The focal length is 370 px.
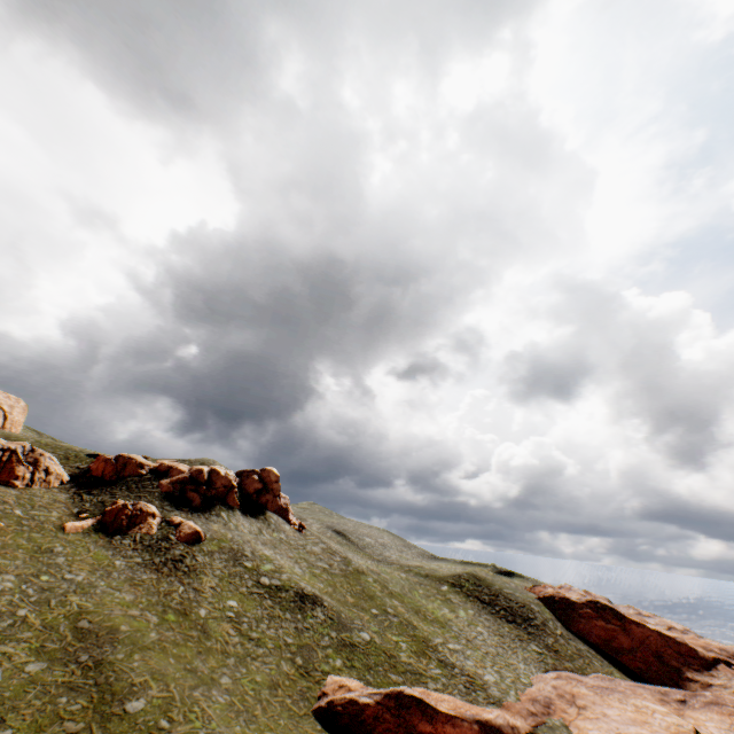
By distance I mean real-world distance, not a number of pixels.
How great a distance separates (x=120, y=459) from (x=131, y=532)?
17.1 meters

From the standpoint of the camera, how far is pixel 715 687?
5197 centimetres

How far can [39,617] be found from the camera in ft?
90.7

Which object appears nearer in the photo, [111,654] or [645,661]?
[111,654]

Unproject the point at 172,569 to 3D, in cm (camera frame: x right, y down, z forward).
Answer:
(-2072, 2158, 3912)

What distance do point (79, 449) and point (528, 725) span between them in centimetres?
7703

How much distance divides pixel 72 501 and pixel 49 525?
8.18 meters

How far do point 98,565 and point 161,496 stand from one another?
49.6 feet

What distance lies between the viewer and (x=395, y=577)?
60.1 meters

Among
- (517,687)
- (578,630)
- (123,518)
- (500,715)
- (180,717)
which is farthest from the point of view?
(578,630)

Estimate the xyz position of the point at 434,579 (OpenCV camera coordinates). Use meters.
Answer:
(11.89, 37.72, 65.06)

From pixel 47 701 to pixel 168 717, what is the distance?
6913mm

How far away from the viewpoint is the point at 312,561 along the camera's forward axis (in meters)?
53.7

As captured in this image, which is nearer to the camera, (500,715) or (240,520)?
(500,715)

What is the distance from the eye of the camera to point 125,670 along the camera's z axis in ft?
82.9

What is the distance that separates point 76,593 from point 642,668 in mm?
74305

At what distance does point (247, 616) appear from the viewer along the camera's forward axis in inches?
1431

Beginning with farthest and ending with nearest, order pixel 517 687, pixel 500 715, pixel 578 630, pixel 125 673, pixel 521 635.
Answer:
pixel 578 630, pixel 521 635, pixel 517 687, pixel 500 715, pixel 125 673

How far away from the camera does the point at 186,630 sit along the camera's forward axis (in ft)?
104

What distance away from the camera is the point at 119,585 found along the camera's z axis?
34.2 meters

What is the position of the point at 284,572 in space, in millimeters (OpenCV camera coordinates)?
(-10208, 25628, 45688)

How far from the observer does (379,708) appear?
29234mm

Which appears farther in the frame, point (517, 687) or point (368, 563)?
point (368, 563)
